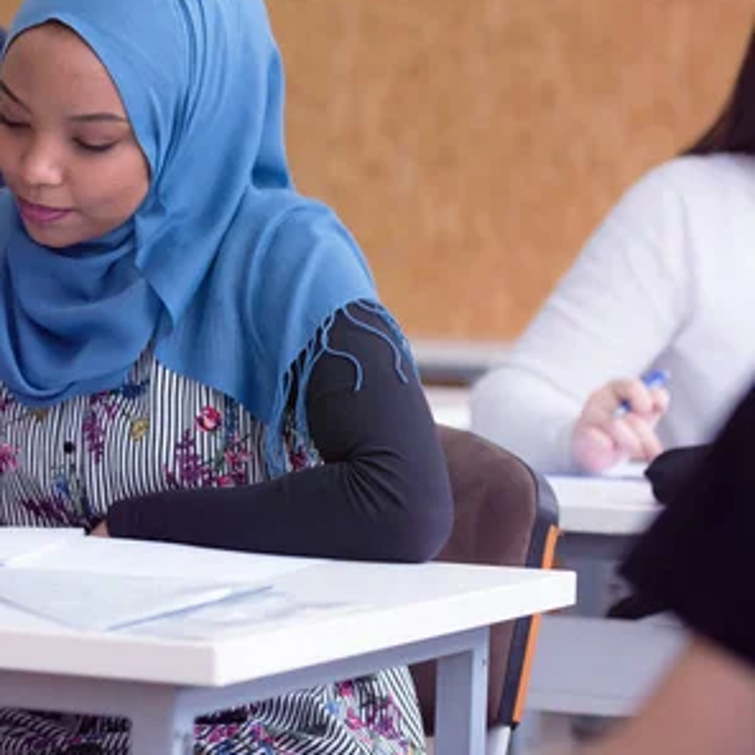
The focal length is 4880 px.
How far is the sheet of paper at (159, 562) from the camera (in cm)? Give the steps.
Opposite edges: (9, 564), (311, 560)
True span ~ 22.5 cm
Span in pixels = sqrt((311 - 9)**2 + (564 - 560)**2) = 302 px
Distance = focal length * true span / span in pixels = 4880 * 22.5 / 302 = 363.6 cm
